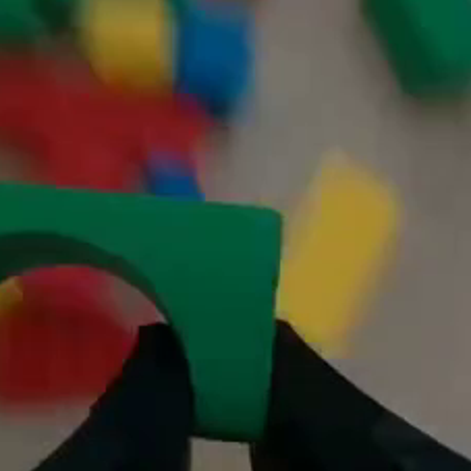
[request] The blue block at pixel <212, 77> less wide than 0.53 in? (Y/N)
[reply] N.
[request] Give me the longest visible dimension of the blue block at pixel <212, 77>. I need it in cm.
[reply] Around 4 cm.
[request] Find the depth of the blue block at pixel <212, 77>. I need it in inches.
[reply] Around 10 in.
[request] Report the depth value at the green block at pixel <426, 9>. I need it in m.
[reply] Around 0.26 m.
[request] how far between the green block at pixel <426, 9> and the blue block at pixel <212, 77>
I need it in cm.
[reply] Around 9 cm.
